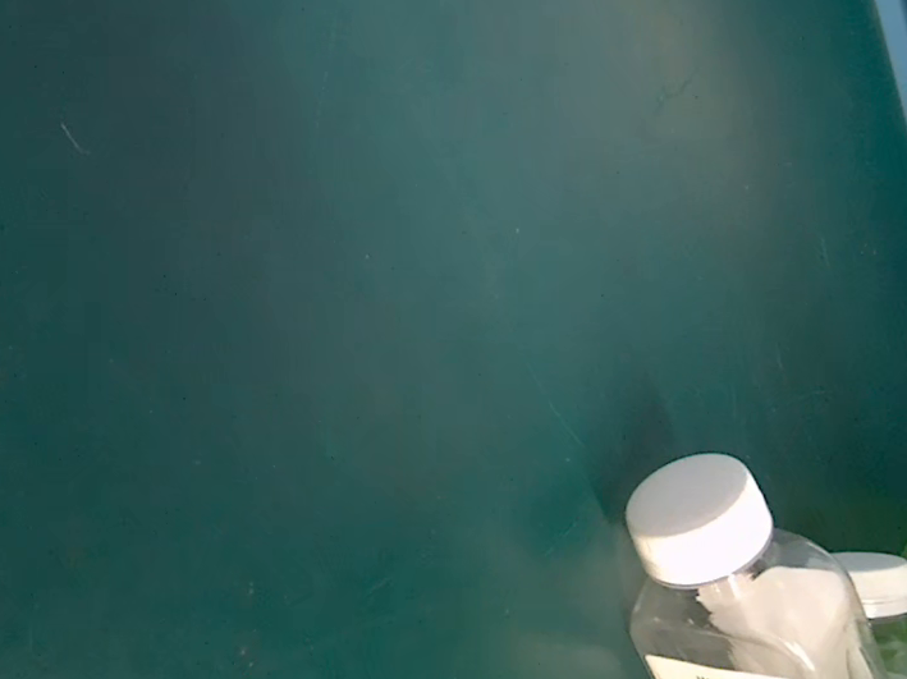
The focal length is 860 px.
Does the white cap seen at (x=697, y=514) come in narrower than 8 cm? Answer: yep
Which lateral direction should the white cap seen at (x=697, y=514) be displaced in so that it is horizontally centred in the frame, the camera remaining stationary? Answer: left
